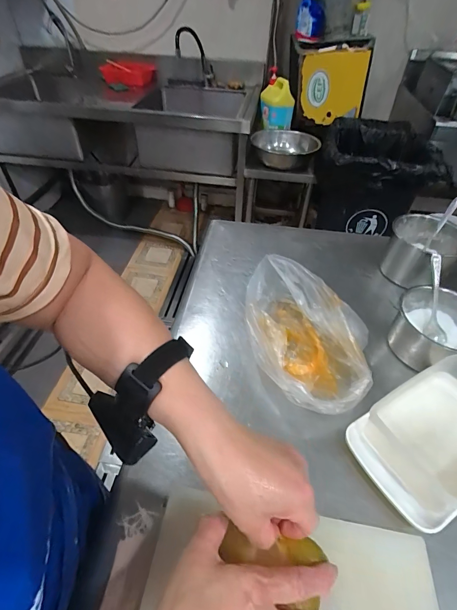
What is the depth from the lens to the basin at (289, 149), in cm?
149.6
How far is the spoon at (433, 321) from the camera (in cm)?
53.4
